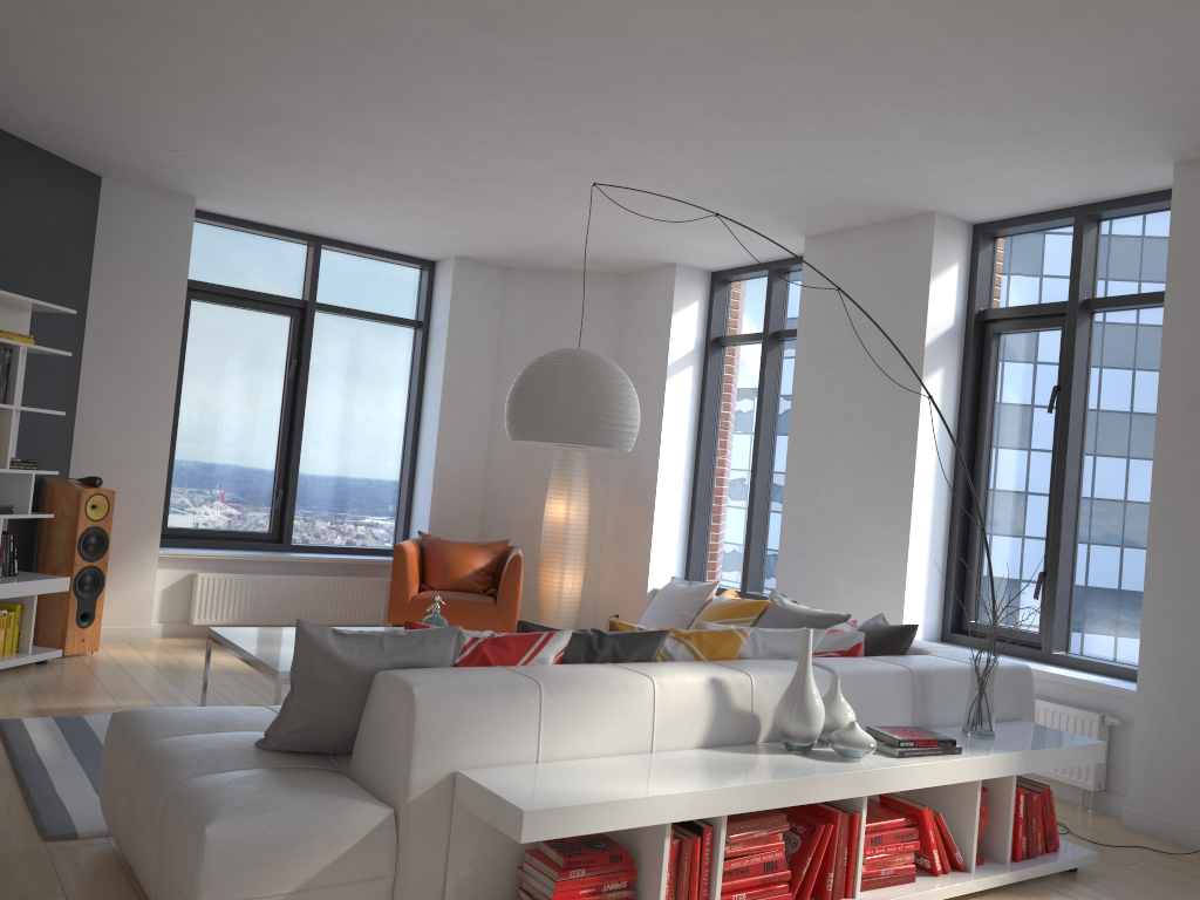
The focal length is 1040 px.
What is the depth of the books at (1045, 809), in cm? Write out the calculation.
Edge pixels: (1026, 777), (1056, 851)
Real span ≈ 30.7 cm
Apparent span = √((1056 - 1026)² + (851 - 777)²) = 80 px
Depth = focal length × real span / apparent span = 1040 × 30.7 / 80 = 399.1 cm
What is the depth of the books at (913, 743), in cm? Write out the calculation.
Edge pixels: (875, 747), (961, 747)
Real span ≈ 29.6 cm
Apparent span = 961 - 875 = 86 px
Depth = focal length × real span / apparent span = 1040 × 29.6 / 86 = 358.0 cm
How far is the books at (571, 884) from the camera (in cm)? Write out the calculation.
Edge pixels: (517, 876), (630, 882)
Real span ≈ 31.4 cm
Apparent span = √((630 - 517)² + (882 - 876)²) = 113 px
Depth = focal length × real span / apparent span = 1040 × 31.4 / 113 = 289.0 cm
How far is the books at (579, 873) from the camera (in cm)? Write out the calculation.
Edge pixels: (524, 857), (633, 869)
Real span ≈ 30.4 cm
Apparent span = √((633 - 524)² + (869 - 857)²) = 110 px
Depth = focal length × real span / apparent span = 1040 × 30.4 / 110 = 287.4 cm
